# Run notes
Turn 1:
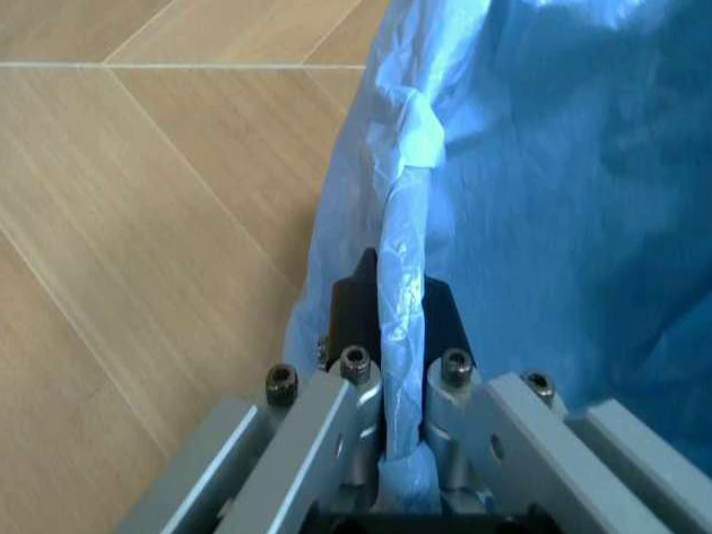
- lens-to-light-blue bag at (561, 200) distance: 0.191 meters.
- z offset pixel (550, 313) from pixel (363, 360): 0.121 meters.
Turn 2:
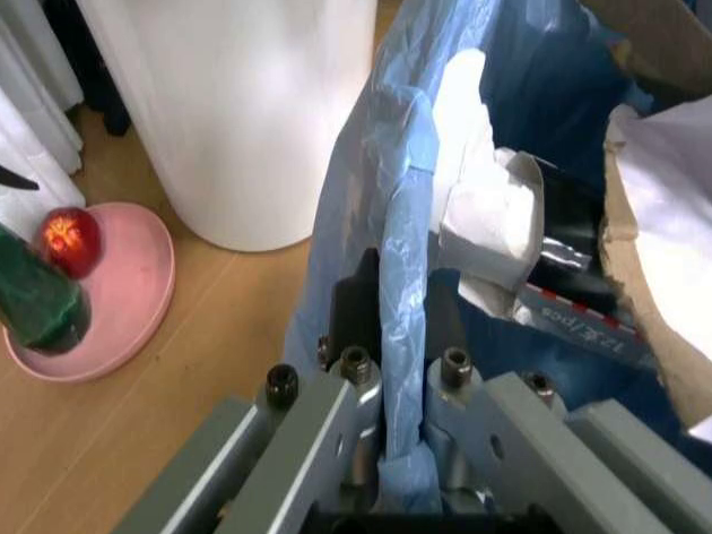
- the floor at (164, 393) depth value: 0.465 meters.
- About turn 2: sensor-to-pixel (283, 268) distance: 0.553 meters.
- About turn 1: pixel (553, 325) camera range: 0.215 meters.
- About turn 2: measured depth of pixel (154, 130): 0.437 meters.
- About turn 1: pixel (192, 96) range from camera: 0.376 meters.
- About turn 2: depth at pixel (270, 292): 0.535 meters.
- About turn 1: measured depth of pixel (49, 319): 0.301 meters.
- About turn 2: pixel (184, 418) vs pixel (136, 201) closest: Pixel (184, 418).
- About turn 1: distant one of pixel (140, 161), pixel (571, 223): Pixel (140, 161).
